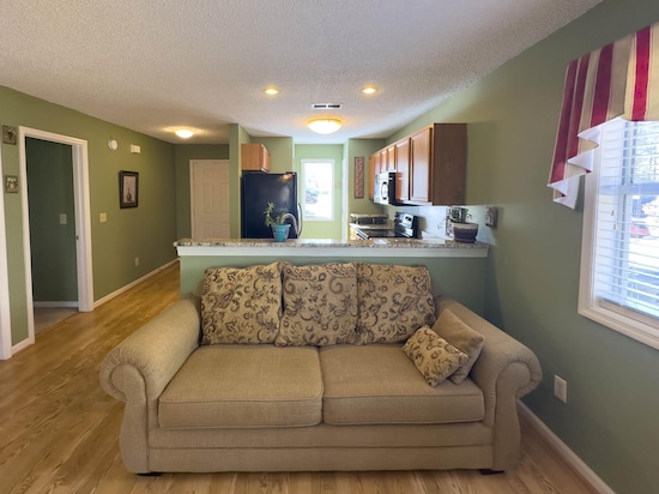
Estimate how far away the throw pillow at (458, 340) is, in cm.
174.6
